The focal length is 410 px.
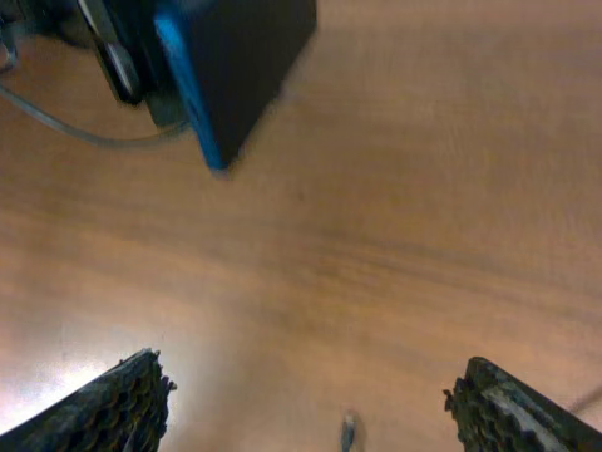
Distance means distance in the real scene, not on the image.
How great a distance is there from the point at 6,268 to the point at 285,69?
515 millimetres

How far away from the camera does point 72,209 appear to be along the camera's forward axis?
0.53 meters

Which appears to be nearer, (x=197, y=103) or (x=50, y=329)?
(x=197, y=103)

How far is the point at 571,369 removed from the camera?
0.30 metres

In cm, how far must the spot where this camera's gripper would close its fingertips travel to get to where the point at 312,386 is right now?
29.5

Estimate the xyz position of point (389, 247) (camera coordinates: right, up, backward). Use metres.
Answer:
(0.082, -0.020, -0.372)

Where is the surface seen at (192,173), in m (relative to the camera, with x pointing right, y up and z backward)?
(-0.125, 0.060, -0.473)

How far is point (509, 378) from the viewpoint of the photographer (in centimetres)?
7.7

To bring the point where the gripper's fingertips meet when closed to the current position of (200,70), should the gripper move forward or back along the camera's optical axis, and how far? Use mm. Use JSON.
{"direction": "forward", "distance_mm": 63}

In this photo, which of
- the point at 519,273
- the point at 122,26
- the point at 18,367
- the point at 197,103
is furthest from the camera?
the point at 18,367

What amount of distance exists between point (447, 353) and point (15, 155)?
632mm

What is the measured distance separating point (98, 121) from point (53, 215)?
0.14 m

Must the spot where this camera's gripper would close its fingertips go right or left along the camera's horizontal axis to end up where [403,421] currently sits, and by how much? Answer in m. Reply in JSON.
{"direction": "right", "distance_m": 0.082}

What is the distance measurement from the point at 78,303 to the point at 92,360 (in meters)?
0.07

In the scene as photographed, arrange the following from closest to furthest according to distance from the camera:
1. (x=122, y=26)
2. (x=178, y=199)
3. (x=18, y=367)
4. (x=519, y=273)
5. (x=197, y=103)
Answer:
(x=197, y=103) → (x=122, y=26) → (x=519, y=273) → (x=178, y=199) → (x=18, y=367)

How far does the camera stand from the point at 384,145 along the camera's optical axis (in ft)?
1.30

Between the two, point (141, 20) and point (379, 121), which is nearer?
point (141, 20)

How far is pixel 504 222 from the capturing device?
34.2 cm

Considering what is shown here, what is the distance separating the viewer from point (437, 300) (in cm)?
34.7

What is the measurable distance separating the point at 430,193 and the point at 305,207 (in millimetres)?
123

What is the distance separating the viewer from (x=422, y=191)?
14.69 inches

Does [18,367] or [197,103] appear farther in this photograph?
[18,367]

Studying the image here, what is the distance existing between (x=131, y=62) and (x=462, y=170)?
0.917 feet

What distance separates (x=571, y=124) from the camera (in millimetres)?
340

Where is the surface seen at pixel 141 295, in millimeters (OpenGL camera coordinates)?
(-178, -78, -459)

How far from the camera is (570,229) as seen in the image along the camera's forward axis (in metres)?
0.32

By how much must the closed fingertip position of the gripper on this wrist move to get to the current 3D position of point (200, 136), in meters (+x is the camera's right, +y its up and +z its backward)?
(-0.046, 0.073, -0.079)
